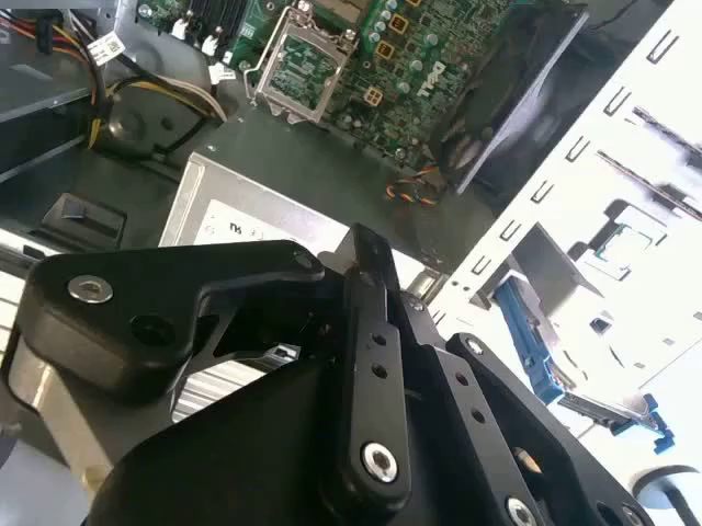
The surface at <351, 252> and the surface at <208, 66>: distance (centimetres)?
About 25.3 cm.
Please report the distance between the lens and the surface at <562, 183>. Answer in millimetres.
About 190 mm.
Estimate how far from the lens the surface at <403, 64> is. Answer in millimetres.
About 310 mm.
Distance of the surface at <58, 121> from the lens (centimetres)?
About 26.5 cm.
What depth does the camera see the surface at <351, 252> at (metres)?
About 0.140 m.
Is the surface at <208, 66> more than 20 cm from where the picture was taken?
Yes.
